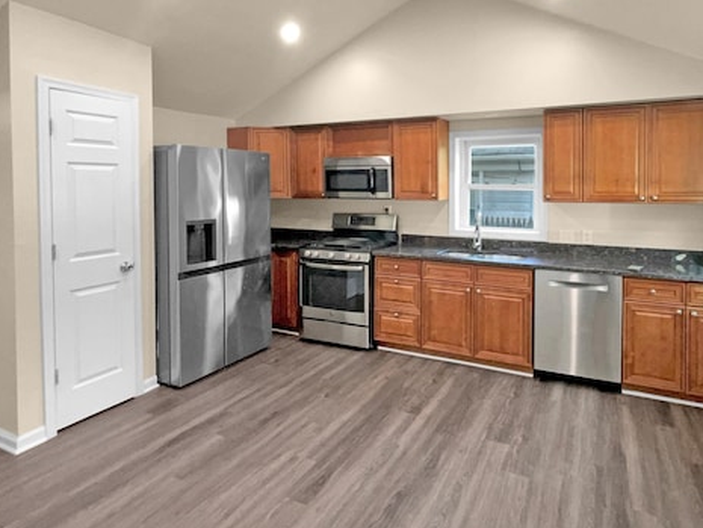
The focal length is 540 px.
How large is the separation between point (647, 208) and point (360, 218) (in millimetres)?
2722

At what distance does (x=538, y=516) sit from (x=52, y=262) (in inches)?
121

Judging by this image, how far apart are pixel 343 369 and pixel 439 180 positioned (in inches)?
75.6

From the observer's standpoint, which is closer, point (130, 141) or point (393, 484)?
point (393, 484)

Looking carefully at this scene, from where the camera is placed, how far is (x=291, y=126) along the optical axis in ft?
18.5

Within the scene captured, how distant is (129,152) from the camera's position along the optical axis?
151 inches

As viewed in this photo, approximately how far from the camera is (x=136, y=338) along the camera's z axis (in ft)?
13.1

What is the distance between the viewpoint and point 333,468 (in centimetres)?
292

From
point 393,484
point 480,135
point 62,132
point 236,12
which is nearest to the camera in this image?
point 393,484

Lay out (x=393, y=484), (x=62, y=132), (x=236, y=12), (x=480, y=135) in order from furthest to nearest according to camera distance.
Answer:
1. (x=480, y=135)
2. (x=236, y=12)
3. (x=62, y=132)
4. (x=393, y=484)

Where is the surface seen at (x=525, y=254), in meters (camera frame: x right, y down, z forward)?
(1.54, -0.08, 4.66)

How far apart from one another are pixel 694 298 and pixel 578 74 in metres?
1.87

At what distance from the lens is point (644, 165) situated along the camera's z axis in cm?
393

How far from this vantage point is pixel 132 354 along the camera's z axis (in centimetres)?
396

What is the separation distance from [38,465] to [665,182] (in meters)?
4.46

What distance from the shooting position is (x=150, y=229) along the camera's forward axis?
4.04m

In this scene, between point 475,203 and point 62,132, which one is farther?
point 475,203

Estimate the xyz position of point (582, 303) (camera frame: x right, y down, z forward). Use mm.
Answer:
(1742, 296, 3932)

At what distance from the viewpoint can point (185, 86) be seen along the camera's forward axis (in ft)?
16.0

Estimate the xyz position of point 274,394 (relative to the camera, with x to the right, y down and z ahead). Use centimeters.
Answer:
(-57, 97, 403)

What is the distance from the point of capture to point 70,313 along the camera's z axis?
11.5 feet

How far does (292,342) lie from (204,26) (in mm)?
2891

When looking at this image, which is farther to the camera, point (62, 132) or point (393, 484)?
point (62, 132)
